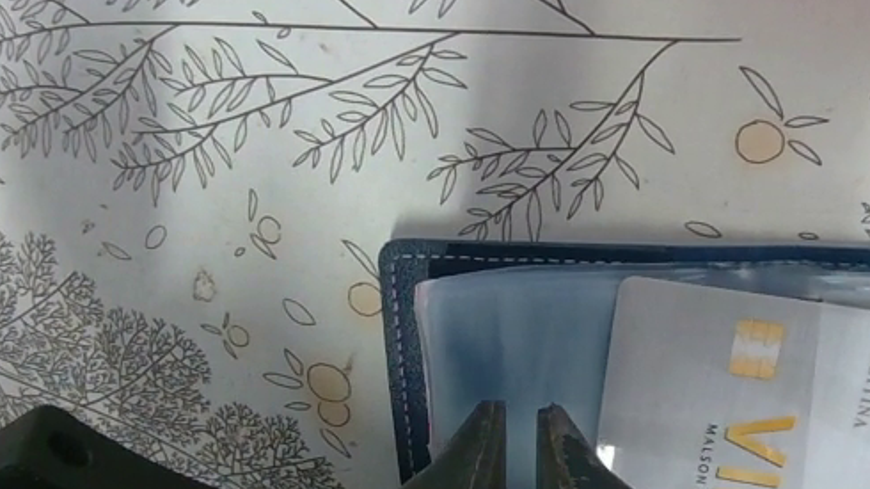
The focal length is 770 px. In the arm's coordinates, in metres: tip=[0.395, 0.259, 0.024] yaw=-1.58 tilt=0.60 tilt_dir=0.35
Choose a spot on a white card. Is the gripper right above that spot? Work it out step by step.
White card: pixel (753, 379)
Where the gripper would land: (533, 397)
Error right in the picture: about 0.043 m
Error up in the picture: about 0.008 m
Picture right, in the arm's axes = (cos(yaw), sin(yaw)) = (cos(-1.58), sin(-1.58)) = (-0.009, -1.000)
Picture up, in the arm's axes = (-sin(yaw), cos(yaw)) = (1.000, -0.009)
Move = error right * picture right + error up * picture up = 0.043 * (-0.009, -1.000) + 0.008 * (1.000, -0.009) = (0.008, -0.043) m
Target = tip + move = (0.395, 0.259) + (0.008, -0.043) = (0.403, 0.216) m
Length of the move = sqrt(0.008^2 + (-0.043)^2) = 0.044 m
Lined up (within 0.02 m)? 0.044 >= 0.02, so no
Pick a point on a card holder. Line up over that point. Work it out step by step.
Card holder: pixel (414, 258)
Where the gripper would land: (533, 397)
Error right in the picture: about -0.027 m
Error up in the picture: about 0.026 m
Picture right, in the arm's axes = (cos(yaw), sin(yaw)) = (cos(-1.58), sin(-1.58)) = (-0.009, -1.000)
Picture up, in the arm's axes = (-sin(yaw), cos(yaw)) = (1.000, -0.009)
Move = error right * picture right + error up * picture up = -0.027 * (-0.009, -1.000) + 0.026 * (1.000, -0.009) = (0.026, 0.027) m
Target = tip + move = (0.395, 0.259) + (0.026, 0.027) = (0.421, 0.286) m
Length of the move = sqrt(0.026^2 + 0.027^2) = 0.037 m
Lined up to begin with (within 0.02 m)? 0.037 >= 0.02, so no
